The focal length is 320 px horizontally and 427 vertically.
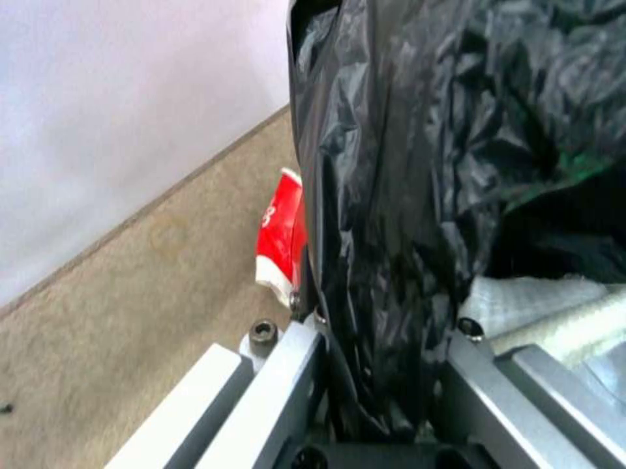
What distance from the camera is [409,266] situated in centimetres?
7.3

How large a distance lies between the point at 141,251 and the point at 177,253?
4.2 centimetres

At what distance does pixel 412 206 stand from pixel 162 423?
2.57 inches

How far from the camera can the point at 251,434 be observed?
6.5 cm

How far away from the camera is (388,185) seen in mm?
74

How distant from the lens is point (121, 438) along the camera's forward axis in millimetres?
318

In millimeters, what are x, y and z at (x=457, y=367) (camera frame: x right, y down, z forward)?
(35, 24, 77)

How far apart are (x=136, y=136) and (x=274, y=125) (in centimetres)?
20.7

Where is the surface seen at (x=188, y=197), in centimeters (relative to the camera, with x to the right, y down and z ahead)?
(-16.5, -3.7, 42.3)

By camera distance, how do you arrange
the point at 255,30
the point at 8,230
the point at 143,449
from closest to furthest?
the point at 143,449
the point at 8,230
the point at 255,30

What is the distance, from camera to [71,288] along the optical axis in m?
0.364

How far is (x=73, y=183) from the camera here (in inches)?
11.88

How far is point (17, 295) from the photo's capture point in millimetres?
336

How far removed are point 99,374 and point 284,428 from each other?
357mm

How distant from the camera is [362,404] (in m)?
0.080

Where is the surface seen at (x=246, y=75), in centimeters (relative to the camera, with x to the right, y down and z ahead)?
(-7.9, -14.2, 38.0)

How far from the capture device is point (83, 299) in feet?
1.190

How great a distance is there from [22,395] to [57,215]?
0.146 metres

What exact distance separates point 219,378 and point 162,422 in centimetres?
1.4

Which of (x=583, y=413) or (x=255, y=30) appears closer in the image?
(x=583, y=413)

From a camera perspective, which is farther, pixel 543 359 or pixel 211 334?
pixel 211 334

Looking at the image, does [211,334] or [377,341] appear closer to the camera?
[377,341]

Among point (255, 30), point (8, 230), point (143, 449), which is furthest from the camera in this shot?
point (255, 30)
